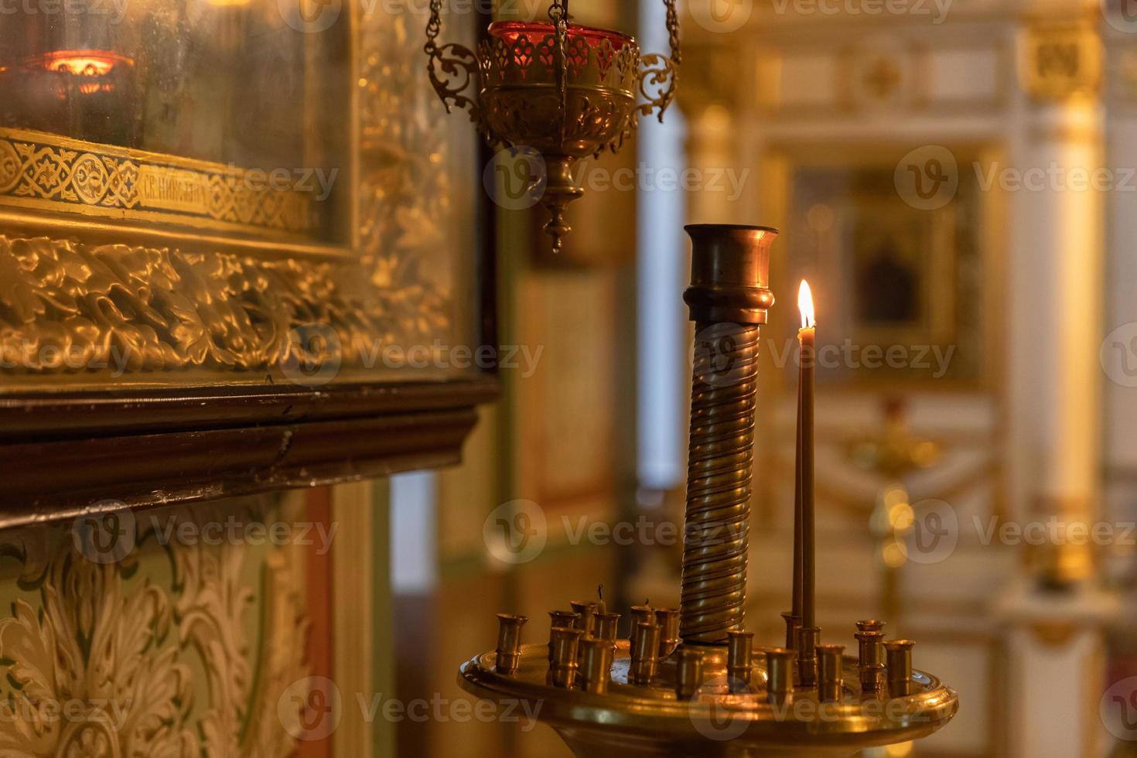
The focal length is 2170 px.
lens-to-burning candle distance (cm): 117.2
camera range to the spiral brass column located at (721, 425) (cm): 117.6
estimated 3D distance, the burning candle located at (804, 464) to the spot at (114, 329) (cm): 38.6
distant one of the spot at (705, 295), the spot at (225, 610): spot at (225, 610)
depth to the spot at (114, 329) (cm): 120.1
